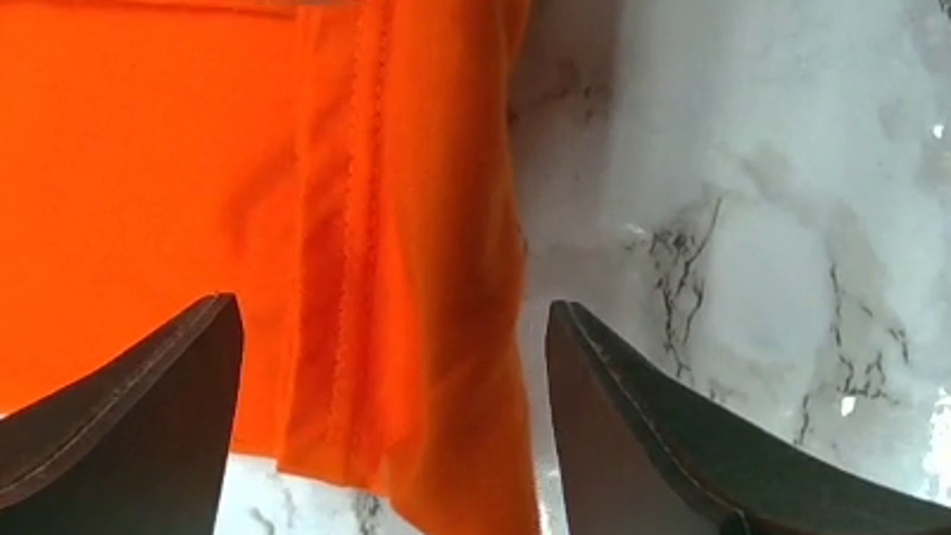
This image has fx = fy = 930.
How far to the side of the end effector does the orange fabric at (x=41, y=146) lie, in mm? Tell me briefly.
About 100 mm left, I think.
Measured only along the gripper's pointing direction, how far away from the fingertips is the orange fabric at (x=41, y=146), in mm? Tell me briefly.
I'd say 97 mm.
